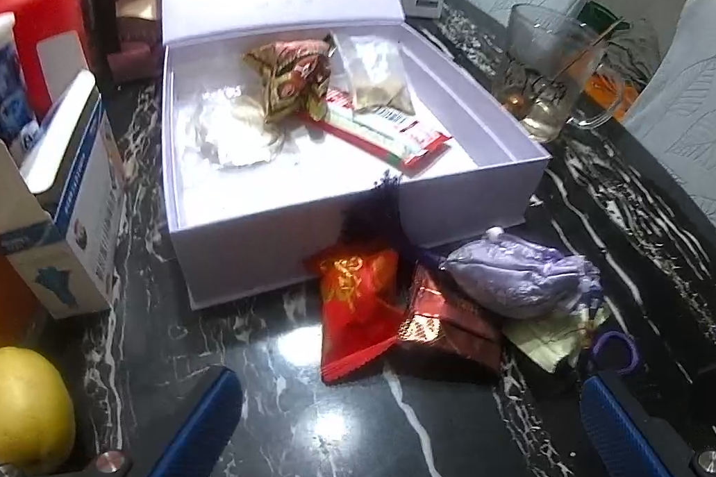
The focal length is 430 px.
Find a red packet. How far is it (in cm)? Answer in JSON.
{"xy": [355, 307], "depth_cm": 19.6}
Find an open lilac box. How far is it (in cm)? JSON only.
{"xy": [465, 106], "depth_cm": 32.3}
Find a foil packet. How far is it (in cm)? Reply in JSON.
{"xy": [451, 328], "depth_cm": 20.1}
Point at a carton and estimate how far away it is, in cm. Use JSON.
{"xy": [62, 210], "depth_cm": 15.0}
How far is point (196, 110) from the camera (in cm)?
31.5
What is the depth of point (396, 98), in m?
0.347
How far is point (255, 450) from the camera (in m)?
0.169
